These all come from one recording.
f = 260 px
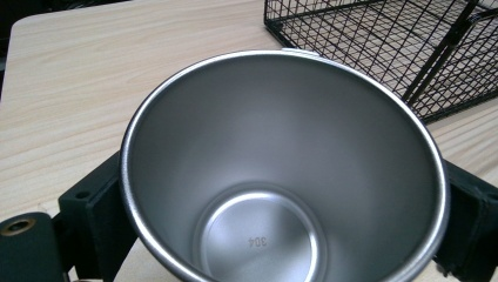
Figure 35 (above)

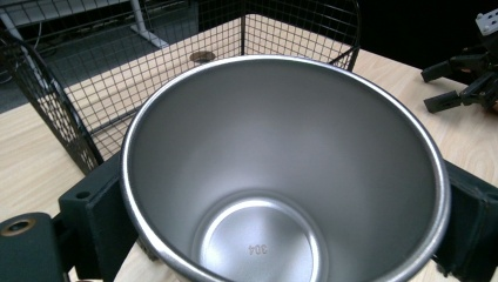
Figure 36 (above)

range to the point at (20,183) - 11 inches
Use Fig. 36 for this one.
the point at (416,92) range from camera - 17 inches
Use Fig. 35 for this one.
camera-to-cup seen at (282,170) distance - 4 inches
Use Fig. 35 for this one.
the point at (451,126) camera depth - 9 inches
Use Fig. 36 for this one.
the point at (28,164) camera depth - 12 inches
